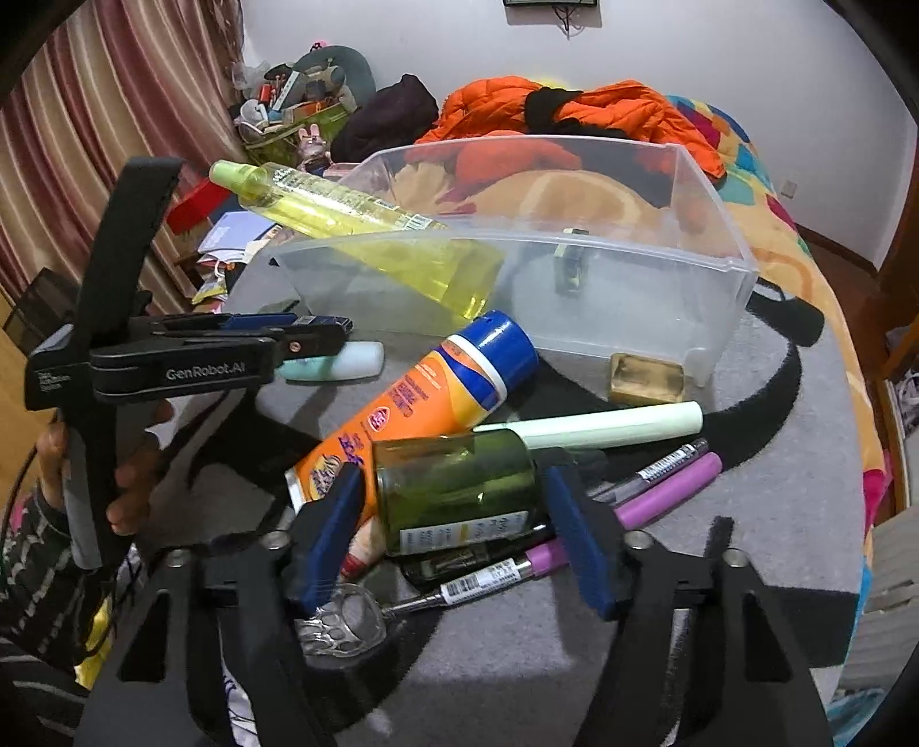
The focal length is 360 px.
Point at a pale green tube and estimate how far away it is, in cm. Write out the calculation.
Position in the image: (608, 425)
Edge pixels: (587, 413), (592, 449)
Size in the image = sqrt((592 - 587)**2 + (449 - 413)**2) = 36 px
True size ~ 1.5 cm
Distance from the camera = focal length * true size / size in the image = 360 * 1.5 / 36 = 15.0 cm
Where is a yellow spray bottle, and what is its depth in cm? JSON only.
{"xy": [321, 202], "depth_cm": 17.6}
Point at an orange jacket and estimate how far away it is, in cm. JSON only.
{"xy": [573, 110], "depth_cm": 49.6}
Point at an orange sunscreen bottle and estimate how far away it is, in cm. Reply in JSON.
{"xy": [413, 403], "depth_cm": 14.7}
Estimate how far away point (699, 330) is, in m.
0.131
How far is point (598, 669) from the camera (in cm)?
9.5
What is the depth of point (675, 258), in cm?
10.7
